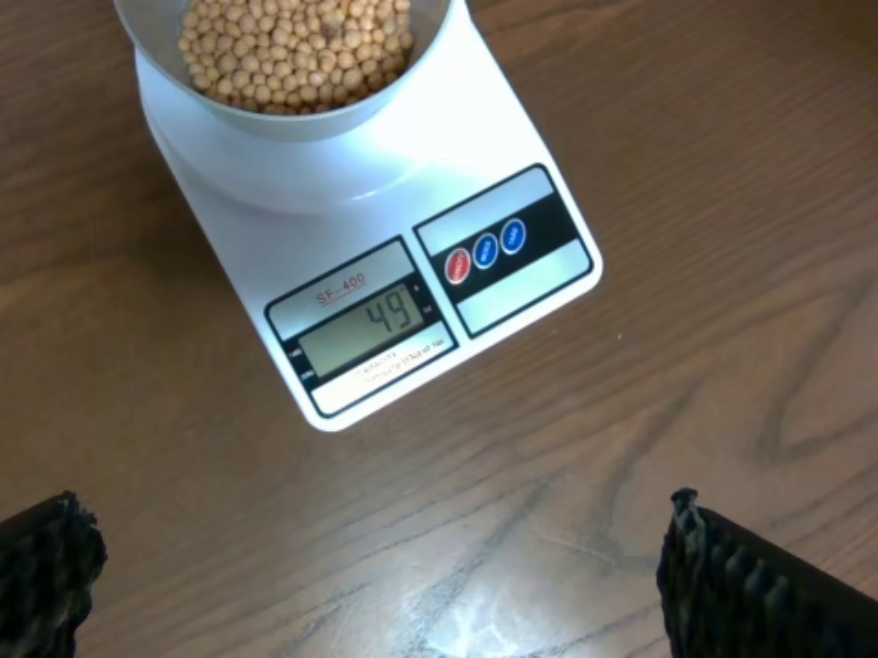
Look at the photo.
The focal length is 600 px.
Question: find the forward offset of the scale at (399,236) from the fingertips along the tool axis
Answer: 18 cm

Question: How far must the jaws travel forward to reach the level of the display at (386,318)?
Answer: 16 cm

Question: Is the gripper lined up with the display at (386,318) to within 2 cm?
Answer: nope

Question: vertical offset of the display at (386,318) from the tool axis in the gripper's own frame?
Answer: down: 4 cm

